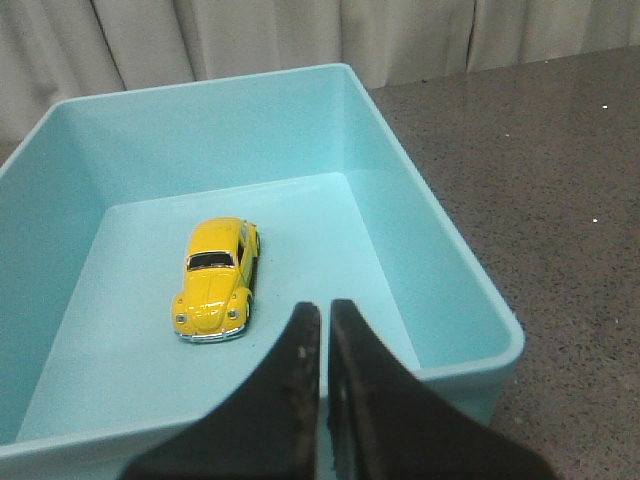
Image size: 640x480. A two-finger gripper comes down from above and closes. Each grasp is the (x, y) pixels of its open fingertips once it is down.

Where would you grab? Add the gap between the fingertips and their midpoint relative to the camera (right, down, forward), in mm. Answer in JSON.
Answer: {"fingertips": [[177, 282], [266, 280]], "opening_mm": 63, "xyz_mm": [-69, 42, 340]}

